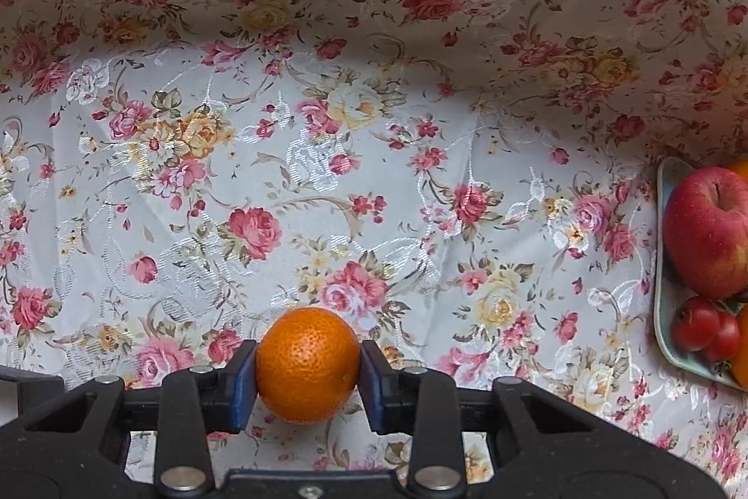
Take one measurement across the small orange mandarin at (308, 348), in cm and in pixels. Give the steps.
Actual size ≈ 3.9 cm
Edges: (308, 306), (308, 424)
Size in the image = 424 - 306 = 118 px
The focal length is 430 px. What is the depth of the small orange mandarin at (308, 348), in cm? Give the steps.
Depth = focal length × actual size / size in the image = 430 × 3.9 / 118 = 14.2 cm
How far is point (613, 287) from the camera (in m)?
0.201
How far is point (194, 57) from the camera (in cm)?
22.4
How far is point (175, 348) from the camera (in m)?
0.182
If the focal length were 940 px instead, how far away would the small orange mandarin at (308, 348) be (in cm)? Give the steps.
Depth = focal length × actual size / size in the image = 940 × 3.9 / 118 = 31.1 cm
